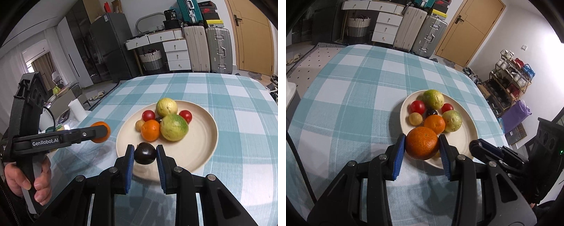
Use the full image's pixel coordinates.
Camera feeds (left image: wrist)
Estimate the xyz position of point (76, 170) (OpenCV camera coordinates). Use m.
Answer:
(-0.161, 0.141, 0.223)

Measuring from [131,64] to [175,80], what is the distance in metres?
2.02

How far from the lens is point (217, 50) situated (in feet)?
4.05

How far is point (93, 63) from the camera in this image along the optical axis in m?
2.81

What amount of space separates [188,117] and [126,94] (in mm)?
319

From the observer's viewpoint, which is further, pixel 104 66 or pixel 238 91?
pixel 104 66

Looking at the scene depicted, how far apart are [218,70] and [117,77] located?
7.045 ft

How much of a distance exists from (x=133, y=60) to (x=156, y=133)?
7.819 feet

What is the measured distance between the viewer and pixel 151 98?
38.7 cm

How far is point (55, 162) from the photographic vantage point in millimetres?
267

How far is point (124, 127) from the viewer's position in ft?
0.85

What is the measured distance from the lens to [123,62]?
7.058ft

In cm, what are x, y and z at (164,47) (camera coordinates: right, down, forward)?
(41.5, -113.3, 164.9)

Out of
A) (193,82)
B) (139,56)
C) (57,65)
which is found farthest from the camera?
(57,65)

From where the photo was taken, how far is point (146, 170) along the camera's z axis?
0.17m

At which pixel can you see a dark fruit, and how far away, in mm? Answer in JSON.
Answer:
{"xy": [145, 153], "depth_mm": 118}

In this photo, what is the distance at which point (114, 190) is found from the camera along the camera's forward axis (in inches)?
2.42

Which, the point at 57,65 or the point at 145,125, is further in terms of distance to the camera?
the point at 57,65
